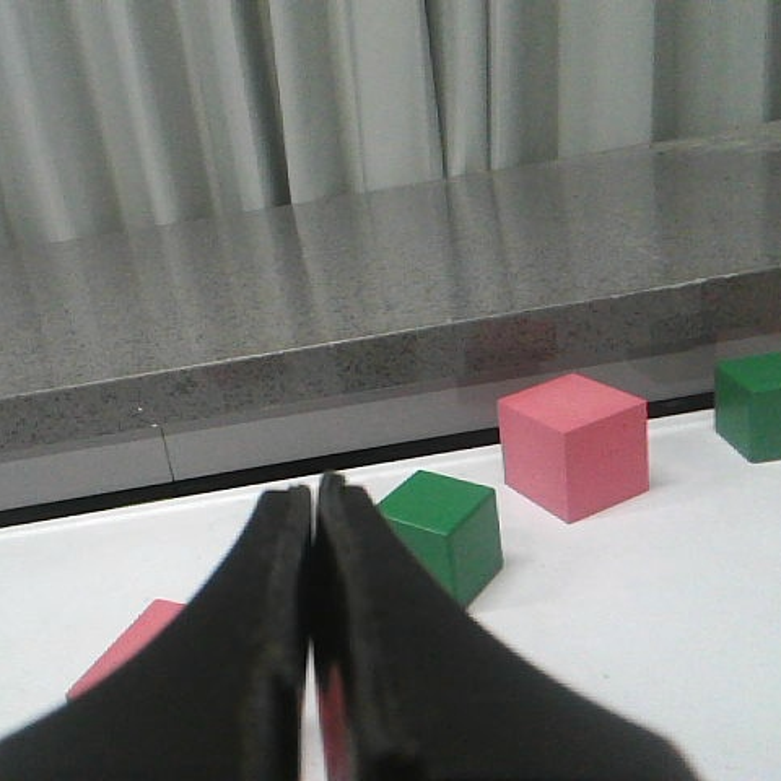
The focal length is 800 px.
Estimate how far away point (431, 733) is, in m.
0.061
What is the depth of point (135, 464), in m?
0.566
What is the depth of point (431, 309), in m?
0.562
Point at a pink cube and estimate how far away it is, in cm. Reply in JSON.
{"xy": [573, 431], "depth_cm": 44.7}
